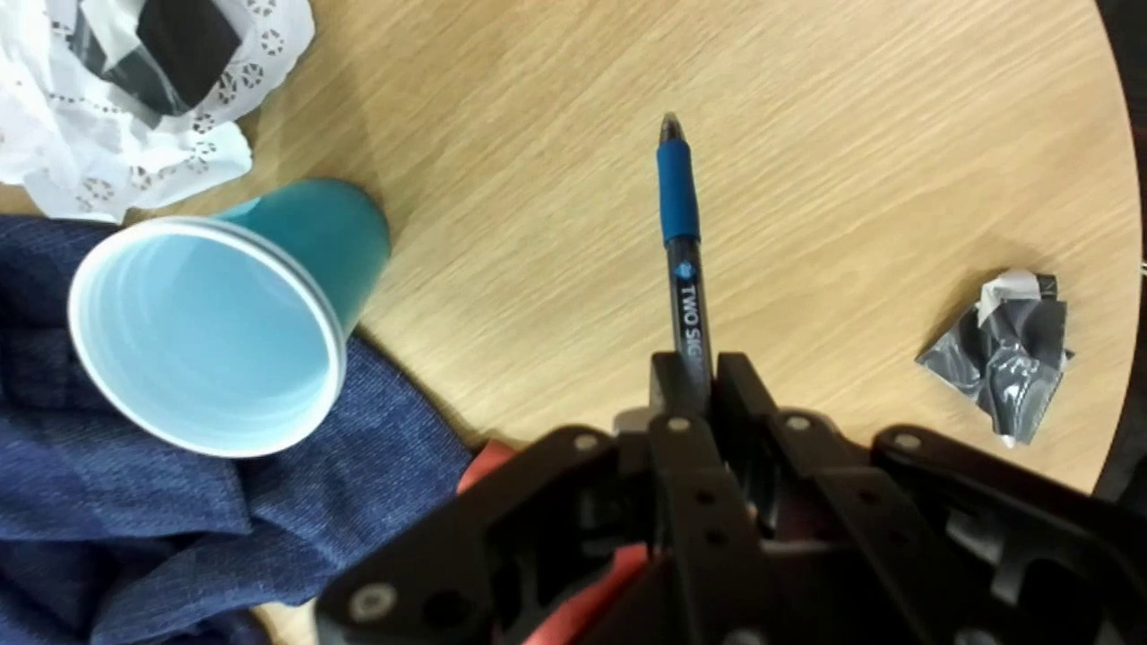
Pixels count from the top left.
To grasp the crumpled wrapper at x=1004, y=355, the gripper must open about 2.6 inches.
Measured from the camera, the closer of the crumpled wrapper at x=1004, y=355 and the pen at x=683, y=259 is the pen.
